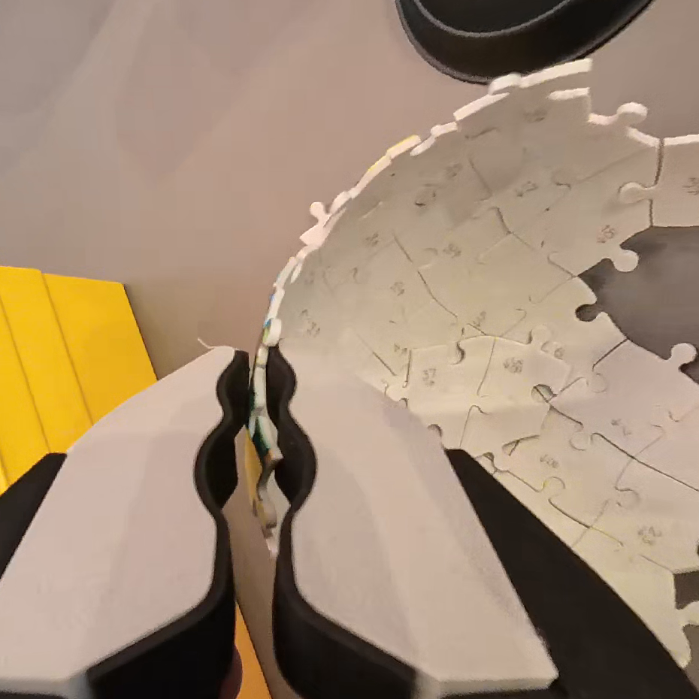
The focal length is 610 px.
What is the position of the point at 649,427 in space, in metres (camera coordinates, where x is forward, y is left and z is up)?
(0.181, -0.079, -0.023)

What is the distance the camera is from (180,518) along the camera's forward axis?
0.254ft

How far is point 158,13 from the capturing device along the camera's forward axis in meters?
0.29

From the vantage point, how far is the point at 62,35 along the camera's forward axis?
0.34 m

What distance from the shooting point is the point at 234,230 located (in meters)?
0.27

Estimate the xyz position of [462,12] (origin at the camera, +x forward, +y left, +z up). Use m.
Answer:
(0.197, -0.030, 0.099)

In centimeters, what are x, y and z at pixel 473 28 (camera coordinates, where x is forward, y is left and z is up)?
(19.6, -3.4, 9.3)

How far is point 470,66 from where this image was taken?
20.5 centimetres

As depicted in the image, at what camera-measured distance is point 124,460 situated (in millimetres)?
87

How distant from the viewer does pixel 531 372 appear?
0.635 ft

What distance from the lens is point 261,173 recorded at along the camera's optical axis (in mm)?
262

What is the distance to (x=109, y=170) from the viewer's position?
1.056 feet
